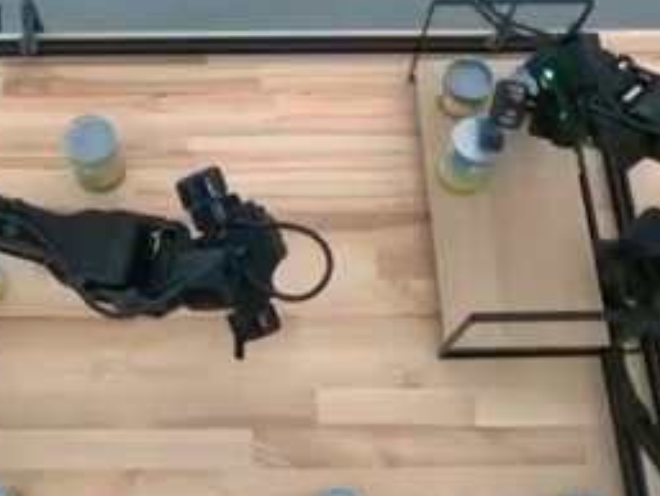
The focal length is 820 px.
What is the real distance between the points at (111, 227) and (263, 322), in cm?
20.4
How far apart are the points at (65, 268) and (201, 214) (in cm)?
19.8
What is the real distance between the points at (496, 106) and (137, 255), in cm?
47.7
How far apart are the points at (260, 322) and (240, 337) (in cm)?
3.4
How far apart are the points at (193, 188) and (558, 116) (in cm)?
42.5
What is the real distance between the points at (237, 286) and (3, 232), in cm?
20.1
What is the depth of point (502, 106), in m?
0.950
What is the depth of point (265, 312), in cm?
82.7
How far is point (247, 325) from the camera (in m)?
0.834
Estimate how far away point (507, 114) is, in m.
0.952
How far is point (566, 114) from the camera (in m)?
0.910
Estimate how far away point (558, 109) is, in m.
0.935
